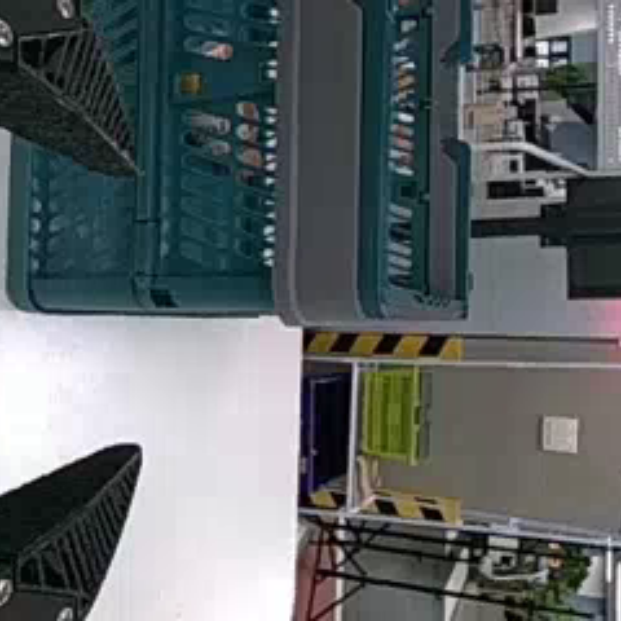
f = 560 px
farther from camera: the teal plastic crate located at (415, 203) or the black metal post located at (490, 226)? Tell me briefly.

Farther: the black metal post

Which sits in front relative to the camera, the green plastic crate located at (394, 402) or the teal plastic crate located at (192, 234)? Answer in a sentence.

The teal plastic crate is the nearer one.

